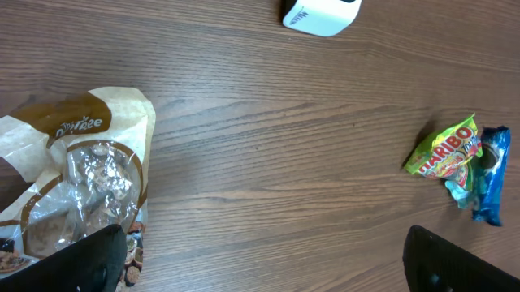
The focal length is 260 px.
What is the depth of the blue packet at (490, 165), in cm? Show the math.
Real span ≈ 17.8 cm
Opposite edges: (485, 220), (494, 128)
Apparent span = √((494 − 485)² + (220 − 128)²) = 92 px
Depth = focal length × real span ÷ apparent span = 260 × 17.8 ÷ 92 = 50.3 cm
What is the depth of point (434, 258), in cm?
7.4
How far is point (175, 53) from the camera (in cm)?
31.4
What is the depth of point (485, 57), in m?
0.555
